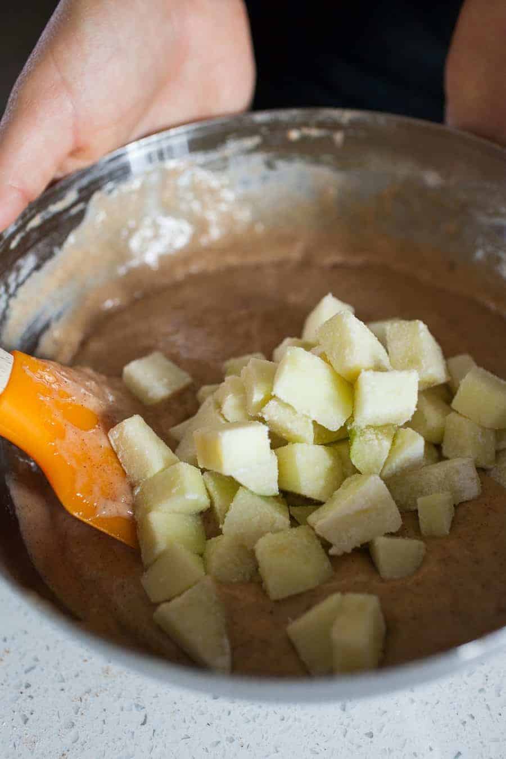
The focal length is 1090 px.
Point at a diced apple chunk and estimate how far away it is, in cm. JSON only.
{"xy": [436, 483], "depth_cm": 34.4}
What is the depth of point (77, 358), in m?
0.426
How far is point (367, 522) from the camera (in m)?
0.327
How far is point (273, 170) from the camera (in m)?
0.455
